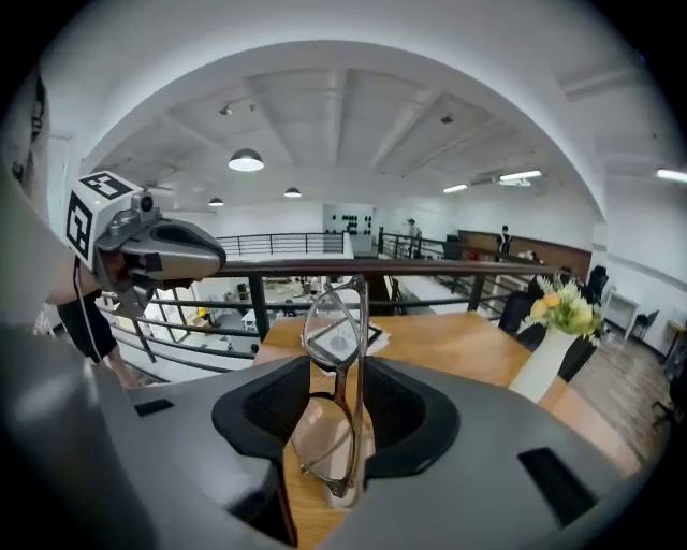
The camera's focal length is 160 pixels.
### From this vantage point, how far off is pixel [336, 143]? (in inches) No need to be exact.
About 141 in.

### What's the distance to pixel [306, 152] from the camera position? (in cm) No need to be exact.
Approximately 395 cm.

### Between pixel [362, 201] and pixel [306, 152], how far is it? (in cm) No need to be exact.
It comes to 251 cm.

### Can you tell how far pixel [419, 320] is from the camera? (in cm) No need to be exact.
That's 67 cm.

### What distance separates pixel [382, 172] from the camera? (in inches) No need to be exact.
Looks like 192 in.

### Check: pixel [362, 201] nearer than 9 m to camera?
Yes.

